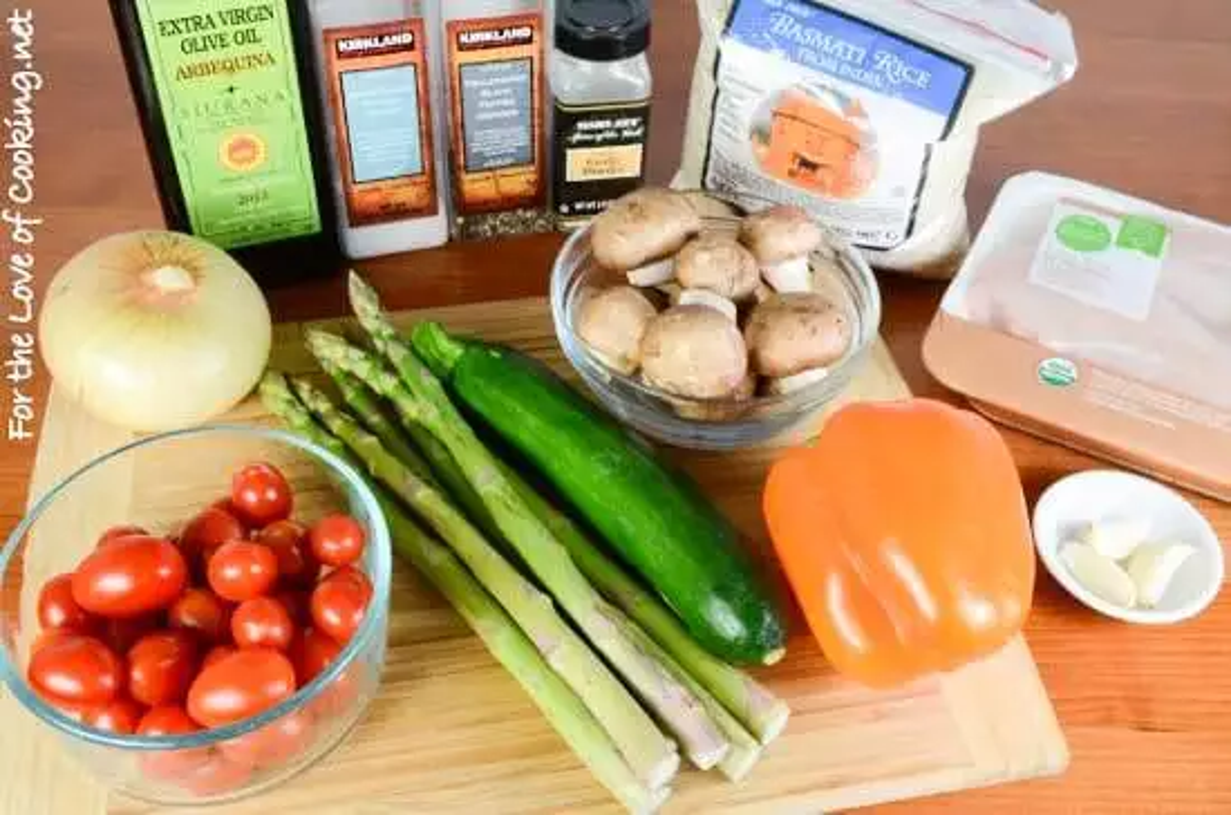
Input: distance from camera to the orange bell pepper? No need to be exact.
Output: 67 centimetres
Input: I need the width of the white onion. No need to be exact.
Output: 8 centimetres
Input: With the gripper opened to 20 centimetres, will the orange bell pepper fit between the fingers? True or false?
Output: True
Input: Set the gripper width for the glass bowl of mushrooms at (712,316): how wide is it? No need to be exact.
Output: 12 centimetres
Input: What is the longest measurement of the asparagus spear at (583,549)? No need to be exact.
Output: 21 centimetres
